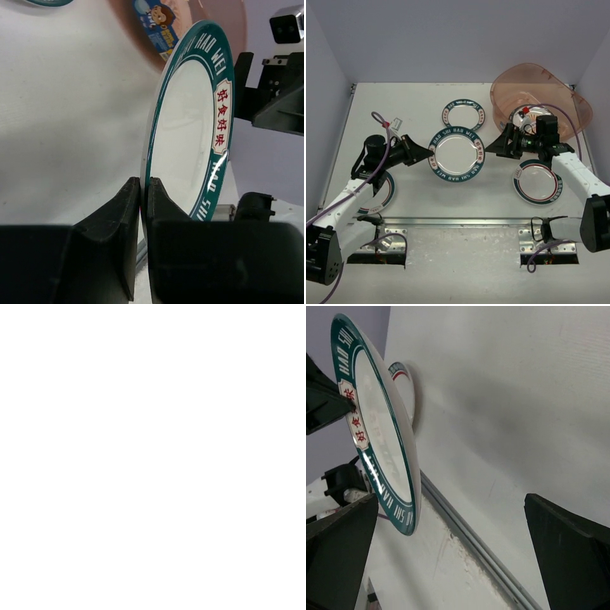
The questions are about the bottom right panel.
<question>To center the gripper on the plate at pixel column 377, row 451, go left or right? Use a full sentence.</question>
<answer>To bring the tool in line with the plate at pixel column 377, row 451, nudge it left.</answer>
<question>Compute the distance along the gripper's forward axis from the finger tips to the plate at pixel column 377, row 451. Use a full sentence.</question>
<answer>Projected onto the approach axis, the distance from the fingertips to the plate at pixel column 377, row 451 comes to 0.120 m.</answer>
